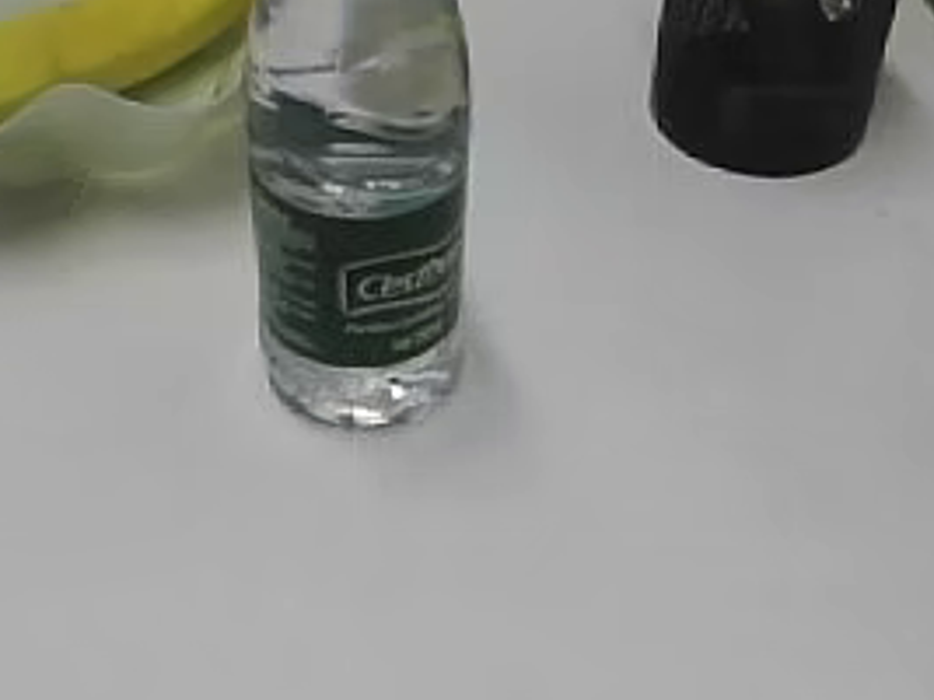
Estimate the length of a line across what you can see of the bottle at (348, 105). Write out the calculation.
True size: about 5.5 cm
Endpoints: (250, 105), (467, 105)
Apparent size = 467 - 250 = 217 px
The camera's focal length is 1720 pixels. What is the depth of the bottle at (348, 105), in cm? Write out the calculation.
Distance from the camera = focal length * true size / apparent size = 1720 * 5.5 / 217 = 43.6 cm
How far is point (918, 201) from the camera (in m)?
0.586
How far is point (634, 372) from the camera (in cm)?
52.2
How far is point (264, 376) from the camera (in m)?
0.511
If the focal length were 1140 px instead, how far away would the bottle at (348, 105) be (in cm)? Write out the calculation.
Distance from the camera = focal length * true size / apparent size = 1140 * 5.5 / 217 = 28.9 cm
